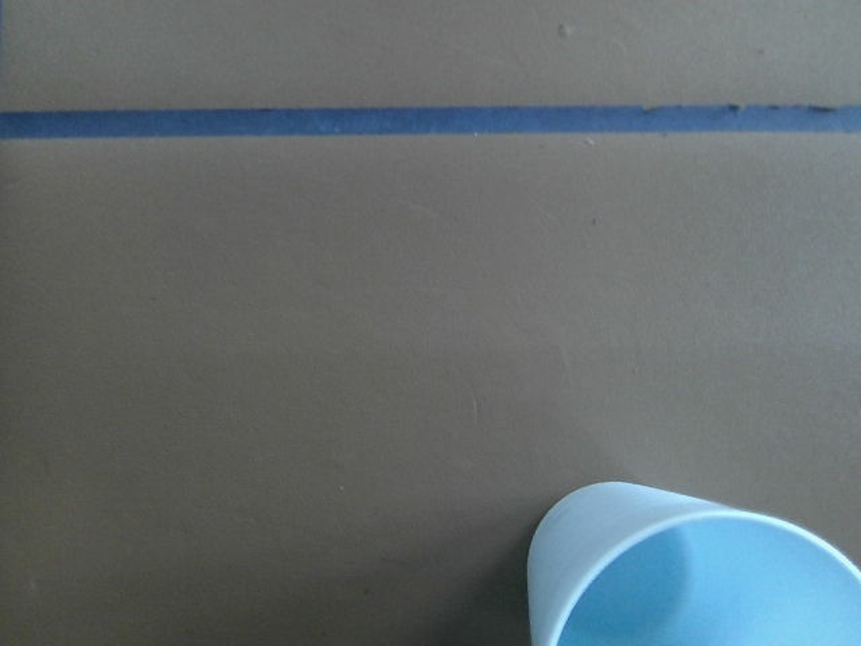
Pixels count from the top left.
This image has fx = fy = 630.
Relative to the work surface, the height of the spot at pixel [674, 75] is 0.0 cm.
